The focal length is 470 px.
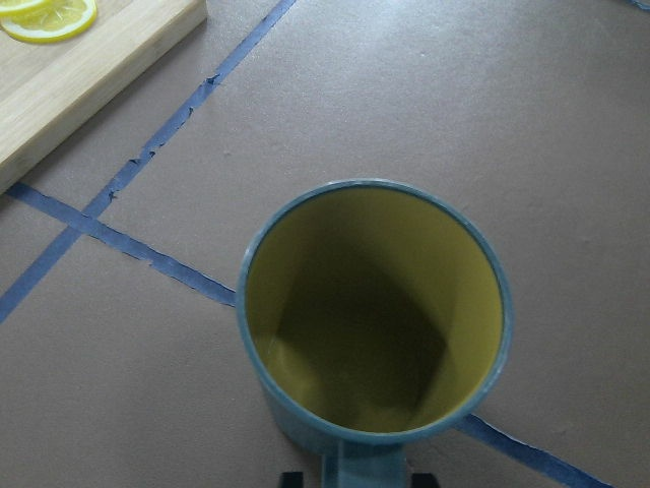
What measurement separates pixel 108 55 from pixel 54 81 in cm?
3.7

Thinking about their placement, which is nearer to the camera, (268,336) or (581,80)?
(268,336)

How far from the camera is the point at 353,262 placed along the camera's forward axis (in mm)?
201

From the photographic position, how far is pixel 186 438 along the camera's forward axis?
205mm

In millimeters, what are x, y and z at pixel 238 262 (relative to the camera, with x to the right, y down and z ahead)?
(-46, 8, 250)

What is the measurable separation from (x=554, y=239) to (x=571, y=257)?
0.045ft

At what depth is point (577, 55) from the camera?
358mm

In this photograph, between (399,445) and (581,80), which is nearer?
(399,445)

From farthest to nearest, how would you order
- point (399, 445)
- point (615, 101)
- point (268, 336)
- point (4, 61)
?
point (615, 101), point (4, 61), point (268, 336), point (399, 445)

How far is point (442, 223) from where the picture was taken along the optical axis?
0.163m

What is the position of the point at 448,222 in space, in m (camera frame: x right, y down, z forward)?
(0.042, -0.008, 0.161)

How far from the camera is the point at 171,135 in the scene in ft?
0.946

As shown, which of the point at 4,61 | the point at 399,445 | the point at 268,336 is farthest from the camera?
the point at 4,61

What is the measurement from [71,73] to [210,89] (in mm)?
82

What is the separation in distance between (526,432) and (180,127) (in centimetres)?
25.4

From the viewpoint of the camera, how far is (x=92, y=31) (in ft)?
1.002

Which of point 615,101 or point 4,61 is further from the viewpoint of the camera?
point 615,101

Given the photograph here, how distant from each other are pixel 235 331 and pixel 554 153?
0.757 ft

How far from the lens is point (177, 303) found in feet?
0.772

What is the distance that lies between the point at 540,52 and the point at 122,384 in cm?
36.0

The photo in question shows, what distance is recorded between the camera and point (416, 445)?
21.1 cm

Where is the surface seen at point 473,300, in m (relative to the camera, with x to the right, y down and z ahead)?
(0.051, 0.019, 0.164)

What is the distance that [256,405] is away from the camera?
0.703 ft
